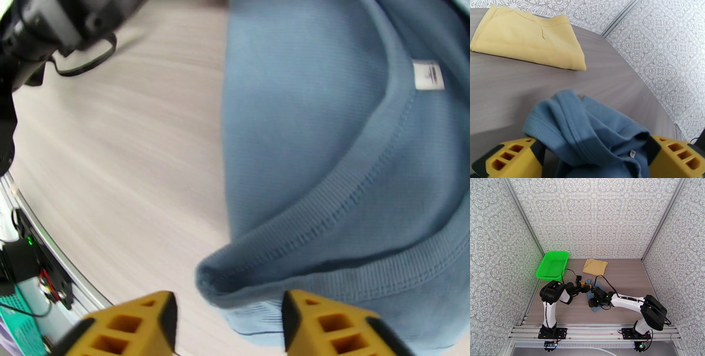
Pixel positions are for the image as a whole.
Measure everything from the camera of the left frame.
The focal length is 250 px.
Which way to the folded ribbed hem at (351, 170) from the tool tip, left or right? right
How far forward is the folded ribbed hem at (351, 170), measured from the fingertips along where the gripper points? approx. 3.3 cm
